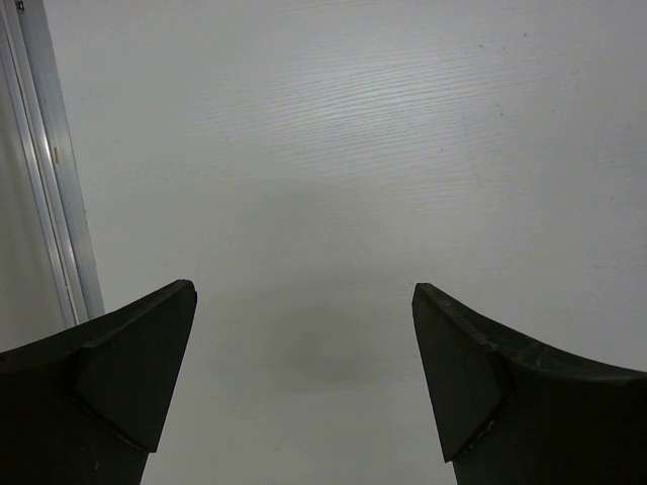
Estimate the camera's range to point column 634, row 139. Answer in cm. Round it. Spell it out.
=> Thirty-four centimetres.
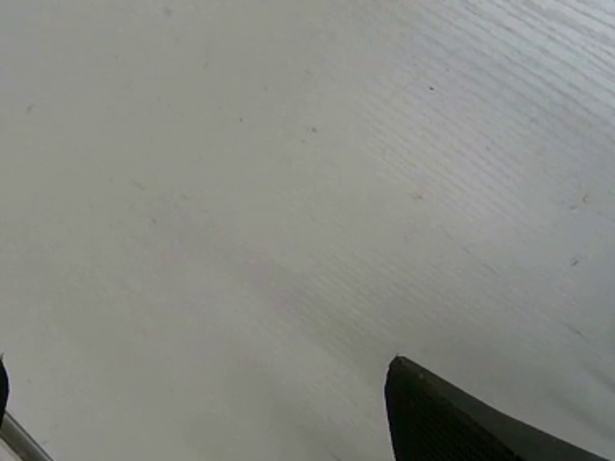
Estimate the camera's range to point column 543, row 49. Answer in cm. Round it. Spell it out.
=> Thirty-one centimetres.
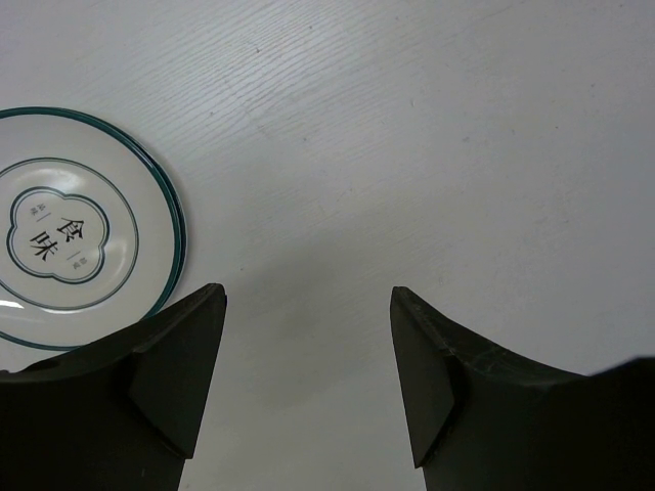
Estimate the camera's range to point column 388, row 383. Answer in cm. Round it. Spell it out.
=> Thirty-seven centimetres.
